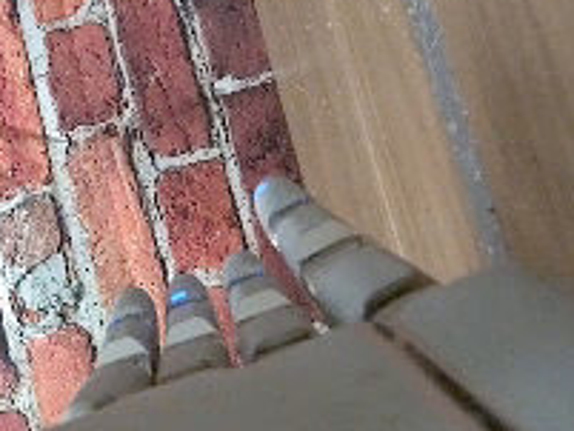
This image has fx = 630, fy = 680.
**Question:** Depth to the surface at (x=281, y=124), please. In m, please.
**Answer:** roughly 0.549 meters

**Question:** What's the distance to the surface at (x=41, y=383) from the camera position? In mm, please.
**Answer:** roughly 491 millimeters

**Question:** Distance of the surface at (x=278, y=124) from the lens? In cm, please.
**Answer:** roughly 54.9 centimeters

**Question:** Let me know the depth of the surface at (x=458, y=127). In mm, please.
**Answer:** roughly 281 millimeters

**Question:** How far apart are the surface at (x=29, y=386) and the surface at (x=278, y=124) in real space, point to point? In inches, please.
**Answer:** roughly 11.4 inches

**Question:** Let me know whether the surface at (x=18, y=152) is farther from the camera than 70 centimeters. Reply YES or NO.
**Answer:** NO

